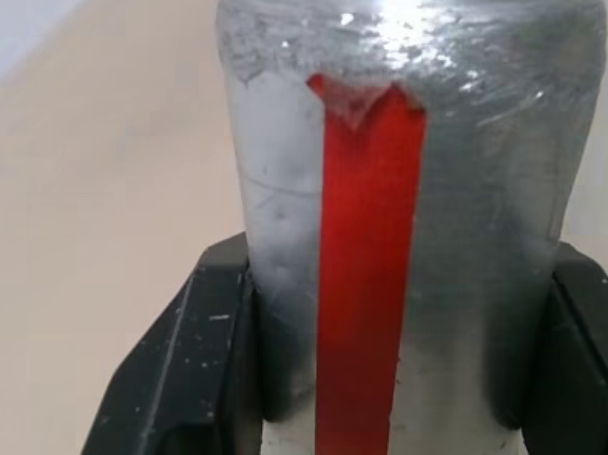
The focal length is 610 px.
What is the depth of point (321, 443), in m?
0.08
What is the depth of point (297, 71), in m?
0.06
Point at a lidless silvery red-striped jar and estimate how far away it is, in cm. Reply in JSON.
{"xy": [409, 23], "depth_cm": 5.7}
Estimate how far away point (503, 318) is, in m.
0.07
